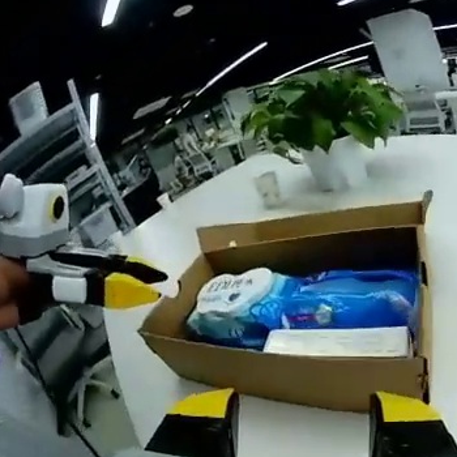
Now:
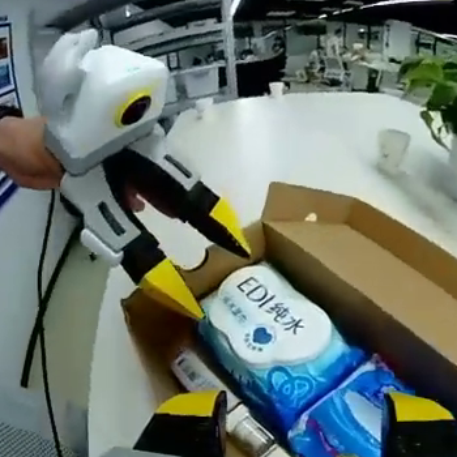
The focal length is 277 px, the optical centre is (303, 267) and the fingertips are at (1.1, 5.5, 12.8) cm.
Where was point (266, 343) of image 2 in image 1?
[238, 296]
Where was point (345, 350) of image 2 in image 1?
[287, 278]
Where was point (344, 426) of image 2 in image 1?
[306, 298]
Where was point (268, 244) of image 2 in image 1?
[214, 265]
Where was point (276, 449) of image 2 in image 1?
[274, 332]
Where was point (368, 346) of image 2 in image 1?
[302, 273]
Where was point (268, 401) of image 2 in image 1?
[258, 328]
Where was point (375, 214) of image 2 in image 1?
[272, 222]
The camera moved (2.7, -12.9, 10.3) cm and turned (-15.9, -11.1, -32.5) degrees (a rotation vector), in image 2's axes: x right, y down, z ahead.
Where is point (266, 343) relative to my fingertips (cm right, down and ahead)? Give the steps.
Same point in image 1: (238, 296)
Lens distortion: small
Without the rotation = (238, 296) rotated by (15.9, 11.1, 32.5) degrees = (306, 198)
Shift in y = 198 − 343 = -145 px
Pixels from centre = 198 − 267 = -69 px
Depth = (focal length × move down − pixels from centre × move ahead) ÷ shift = (277 × (-12.9) − (-69) × 10.3) ÷ (-145) = (-3573.3 − (-710.7)) ÷ (-145) = -2862.6 ÷ (-145) = 19.7 cm
Right of the camera ≈ -2.7 cm
Down from the camera ≈ 5.6 cm
From the fingertips = (right, down, depth) − fingertips = (-2.7, 5.6, 19.7) − (1.1, 5.5, 12.8) = (-3.8, 0.1, 6.9) cm
Between the fingers? no
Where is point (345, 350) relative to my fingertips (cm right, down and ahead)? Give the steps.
Same point in image 1: (287, 278)
Lens distortion: small
Without the rotation = (287, 278) rotated by (15.9, 11.1, 32.5) degrees = (357, 208)
Shift in y = 208 − 350 = -142 px
Pixels from centre = 208 − 267 = -59 px
Depth = (focal length × move down − pixels from centre × move ahead) ÷ shift = (277 × (-12.9) − (-59) × 10.3) ÷ (-142) = (-3573.3 − (-607.7)) ÷ (-142) = -2965.6 ÷ (-142) = 20.9 cm
Right of the camera ≈ 3.2 cm
Down from the camera ≈ 6.5 cm
From the fingertips = (right, down, depth) − fingertips = (3.2, 6.5, 20.9) − (1.1, 5.5, 12.8) = (2.1, 1.0, 8.1) cm
Between the fingers? no
